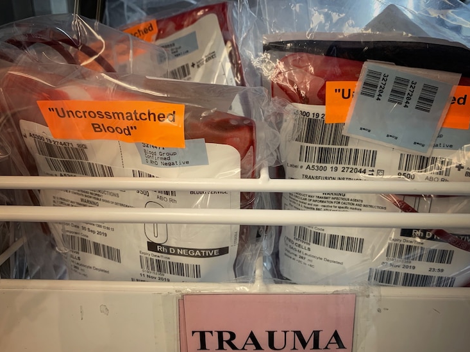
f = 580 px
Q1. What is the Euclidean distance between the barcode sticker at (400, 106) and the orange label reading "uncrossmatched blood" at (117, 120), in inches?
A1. 4.9

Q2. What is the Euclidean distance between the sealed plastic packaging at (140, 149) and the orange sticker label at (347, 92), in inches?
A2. 3.7

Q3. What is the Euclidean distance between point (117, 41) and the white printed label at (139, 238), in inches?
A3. 4.6

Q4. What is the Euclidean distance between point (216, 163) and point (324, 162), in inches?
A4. 2.0

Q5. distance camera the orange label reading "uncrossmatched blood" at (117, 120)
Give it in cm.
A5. 25.1

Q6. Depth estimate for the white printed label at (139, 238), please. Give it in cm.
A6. 26.9

